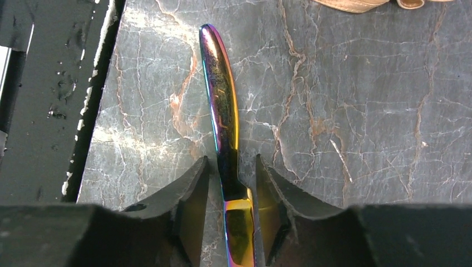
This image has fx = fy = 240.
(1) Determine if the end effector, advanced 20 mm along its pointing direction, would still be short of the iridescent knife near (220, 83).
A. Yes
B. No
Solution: A.
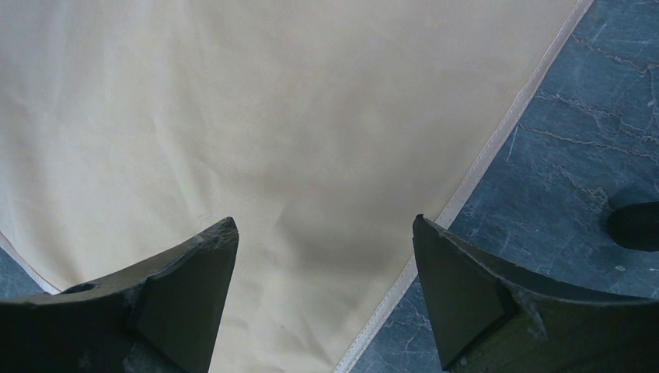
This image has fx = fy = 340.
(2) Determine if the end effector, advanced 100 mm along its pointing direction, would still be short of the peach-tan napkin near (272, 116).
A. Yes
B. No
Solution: B.
